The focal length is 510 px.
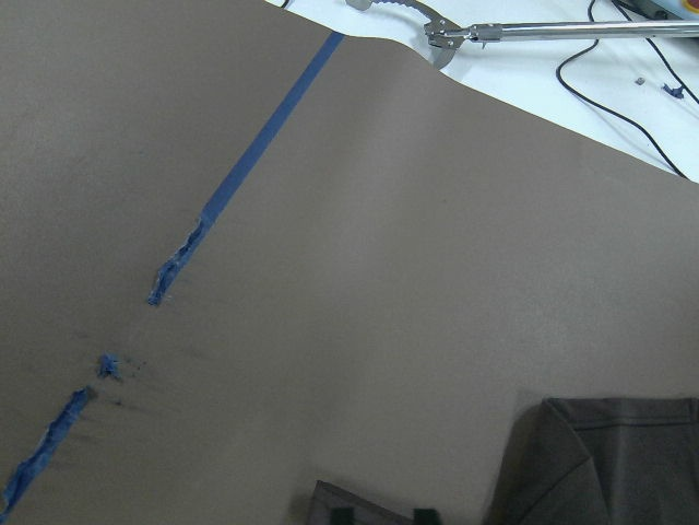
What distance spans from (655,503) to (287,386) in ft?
0.630

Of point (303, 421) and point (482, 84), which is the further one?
point (482, 84)

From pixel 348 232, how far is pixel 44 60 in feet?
0.737

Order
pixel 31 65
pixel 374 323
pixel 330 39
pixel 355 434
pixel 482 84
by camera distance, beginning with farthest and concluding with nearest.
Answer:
pixel 482 84
pixel 330 39
pixel 31 65
pixel 374 323
pixel 355 434

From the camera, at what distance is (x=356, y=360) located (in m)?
0.260

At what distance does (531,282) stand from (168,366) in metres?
0.209

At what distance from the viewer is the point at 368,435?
0.794 ft

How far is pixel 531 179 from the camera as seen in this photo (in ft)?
1.147

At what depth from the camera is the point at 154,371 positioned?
238 mm

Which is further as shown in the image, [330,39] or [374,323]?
[330,39]

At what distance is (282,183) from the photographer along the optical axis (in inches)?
12.13

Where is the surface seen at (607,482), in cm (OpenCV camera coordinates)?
(12.9, 10.8, 25.2)

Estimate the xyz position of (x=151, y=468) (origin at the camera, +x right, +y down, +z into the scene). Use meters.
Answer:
(-0.085, 0.087, 0.218)

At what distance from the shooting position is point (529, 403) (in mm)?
266

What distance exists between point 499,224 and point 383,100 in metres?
0.122

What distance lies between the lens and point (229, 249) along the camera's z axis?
0.278 meters

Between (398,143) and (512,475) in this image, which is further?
(398,143)

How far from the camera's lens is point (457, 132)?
14.14 inches

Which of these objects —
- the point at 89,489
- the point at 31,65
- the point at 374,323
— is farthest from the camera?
the point at 31,65

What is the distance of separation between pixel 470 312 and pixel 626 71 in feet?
1.673

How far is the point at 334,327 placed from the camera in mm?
267

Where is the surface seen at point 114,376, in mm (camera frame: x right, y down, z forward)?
(-109, 51, 234)

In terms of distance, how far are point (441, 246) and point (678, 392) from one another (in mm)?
156
